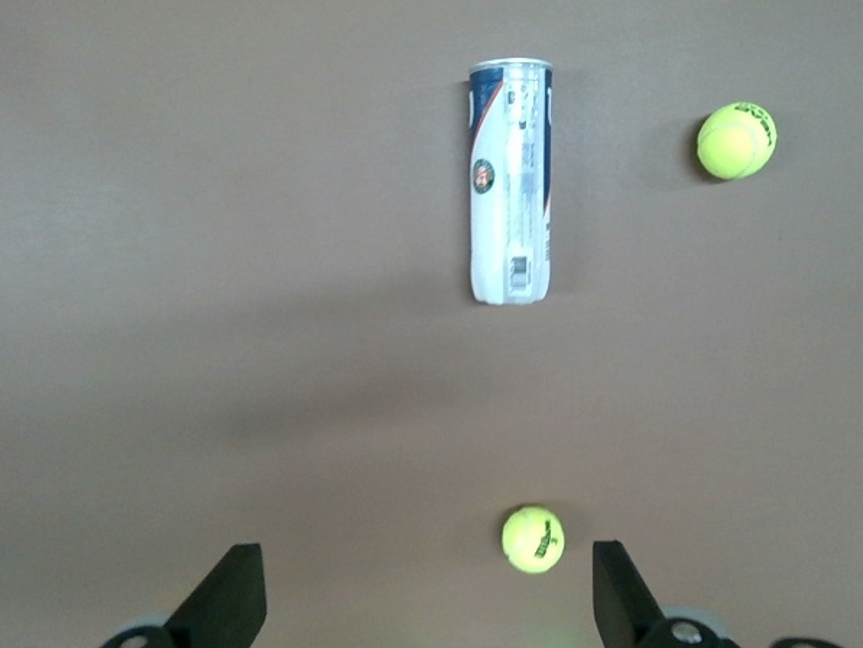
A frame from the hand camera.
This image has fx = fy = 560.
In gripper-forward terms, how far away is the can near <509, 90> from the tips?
34.6 cm.
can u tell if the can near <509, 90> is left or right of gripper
Right.
